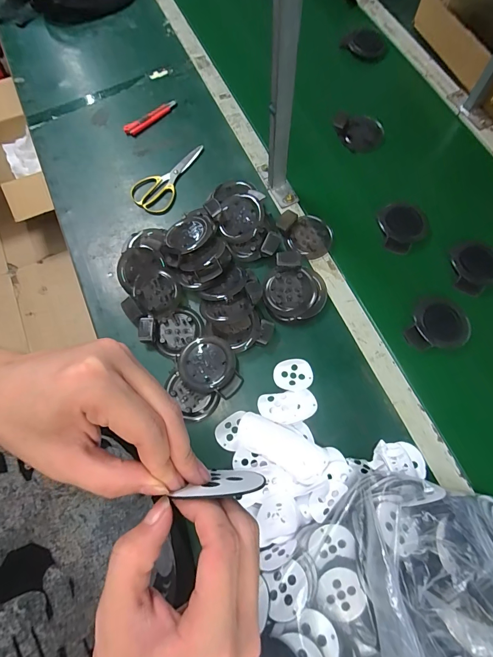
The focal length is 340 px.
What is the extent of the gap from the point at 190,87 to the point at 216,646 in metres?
0.943

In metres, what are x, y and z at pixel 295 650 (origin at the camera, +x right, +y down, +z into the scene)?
(0.054, 0.357, 0.373)

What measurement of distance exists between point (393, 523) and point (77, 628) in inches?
14.65

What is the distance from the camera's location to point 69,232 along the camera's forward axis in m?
0.654

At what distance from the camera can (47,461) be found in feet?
0.540

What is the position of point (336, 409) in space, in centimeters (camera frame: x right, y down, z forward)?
(14.2, 12.7, 53.1)

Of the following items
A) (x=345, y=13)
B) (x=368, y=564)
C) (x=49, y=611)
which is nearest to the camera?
(x=49, y=611)

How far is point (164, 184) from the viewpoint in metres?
0.677

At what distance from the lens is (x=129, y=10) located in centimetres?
86.6

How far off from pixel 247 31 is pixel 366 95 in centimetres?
55.8

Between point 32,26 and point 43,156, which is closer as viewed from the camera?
point 43,156

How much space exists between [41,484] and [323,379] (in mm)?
413

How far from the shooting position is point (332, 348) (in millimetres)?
562

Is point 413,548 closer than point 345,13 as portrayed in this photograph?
Yes

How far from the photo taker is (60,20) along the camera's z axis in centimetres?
83.1

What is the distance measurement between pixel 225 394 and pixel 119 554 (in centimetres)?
37.2

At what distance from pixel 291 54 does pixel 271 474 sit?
1.901ft

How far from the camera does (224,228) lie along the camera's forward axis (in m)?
0.616

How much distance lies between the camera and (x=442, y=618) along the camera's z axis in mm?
354

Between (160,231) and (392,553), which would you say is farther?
(160,231)

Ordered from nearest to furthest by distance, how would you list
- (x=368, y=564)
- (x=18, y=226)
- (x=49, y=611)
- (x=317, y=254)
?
(x=49, y=611)
(x=368, y=564)
(x=317, y=254)
(x=18, y=226)

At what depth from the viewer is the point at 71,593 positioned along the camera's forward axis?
203 mm

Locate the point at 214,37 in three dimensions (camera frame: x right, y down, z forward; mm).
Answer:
(-106, -980, 1132)
